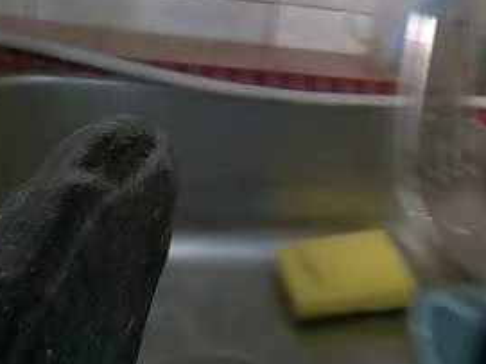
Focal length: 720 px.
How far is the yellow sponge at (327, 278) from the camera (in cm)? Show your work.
Real span ≈ 9.6 cm
Opposite edges: (284, 285), (406, 266)
Span in the image = sqrt((406 - 284)^2 + (285 - 266)^2) = 123 px
Distance from the camera = focal length * real span / span in the image = 720 * 9.6 / 123 = 56.2 cm
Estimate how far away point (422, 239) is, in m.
0.580
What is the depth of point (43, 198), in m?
0.074
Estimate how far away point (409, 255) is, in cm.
57.7
